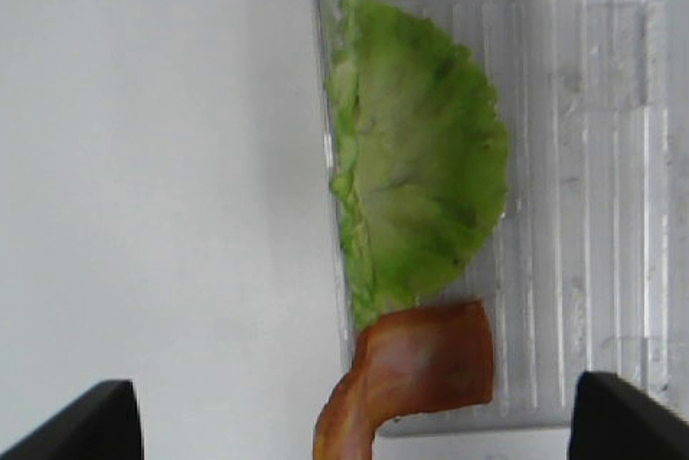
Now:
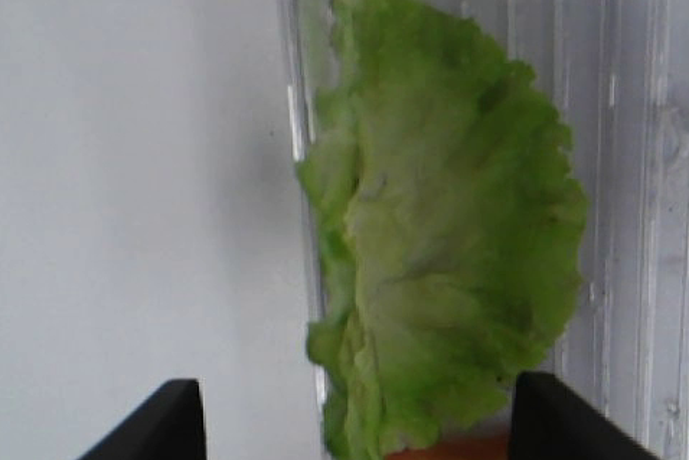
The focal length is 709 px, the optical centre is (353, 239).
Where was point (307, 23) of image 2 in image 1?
[327, 23]
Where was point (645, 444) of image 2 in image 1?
[559, 310]
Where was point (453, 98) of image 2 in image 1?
[419, 69]
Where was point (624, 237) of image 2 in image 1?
[536, 163]
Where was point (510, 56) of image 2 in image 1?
[455, 42]
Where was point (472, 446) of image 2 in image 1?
[437, 313]
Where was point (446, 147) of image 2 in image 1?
[415, 101]
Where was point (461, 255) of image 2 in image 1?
[427, 174]
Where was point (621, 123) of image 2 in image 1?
[530, 86]
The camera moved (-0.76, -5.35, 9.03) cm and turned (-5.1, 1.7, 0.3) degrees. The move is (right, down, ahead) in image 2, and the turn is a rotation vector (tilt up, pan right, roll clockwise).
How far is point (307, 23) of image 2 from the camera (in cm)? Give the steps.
Same point in image 1: (327, 23)
Lens distortion: small
Without the rotation = (327, 23) rotated by (5.1, -1.7, -0.3) degrees = (303, -48)
Disparity in y = -48 − 23 = -71 px
Pixels from centre = -48 − 239 = -287 px
Depth = (focal length × move down − pixels from centre × move ahead) ÷ disparity = (709 × (-5.35) − (-287) × 9.03) ÷ (-71) = (-3793.15 − (-2591.61)) ÷ (-71) = -1201.54 ÷ (-71) = 16.9 cm
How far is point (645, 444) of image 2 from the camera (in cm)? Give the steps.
Same point in image 1: (559, 310)
Lens distortion: small
Without the rotation = (559, 310) rotated by (5.1, -1.7, -0.3) degrees = (536, 245)
Disparity in y = 245 − 444 = -199 px
Pixels from centre = 245 − 239 = 6 px
Depth = (focal length × move down − pixels from centre × move ahead) ÷ disparity = (709 × (-5.35) − 6 × 9.03) ÷ (-199) = (-3793.15 − 54.18) ÷ (-199) = -3847.33 ÷ (-199) = 19.3 cm
